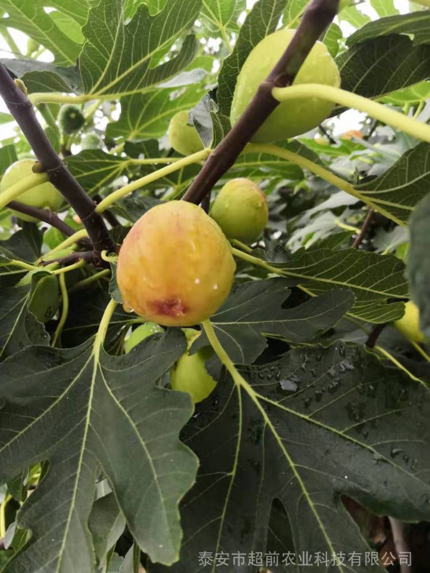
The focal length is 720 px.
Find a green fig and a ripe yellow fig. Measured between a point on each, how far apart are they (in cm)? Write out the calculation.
Green fig: pixel (289, 109), depth ~ 31.0 cm
Ripe yellow fig: pixel (175, 266), depth ~ 29.5 cm
Gap in the image plane ~ 8.3 cm
Depth gap = 31.0 - 29.5 = 1.5 cm
Total distance = sqrt(gap in the image plane**2 + depth gap**2) = sqrt(8.3**2 + 1.5**2) = 8.4 cm
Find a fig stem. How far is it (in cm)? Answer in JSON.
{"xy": [320, 174], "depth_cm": 34.3}
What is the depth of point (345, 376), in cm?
34.1
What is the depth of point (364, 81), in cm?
35.9
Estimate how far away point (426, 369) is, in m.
0.49
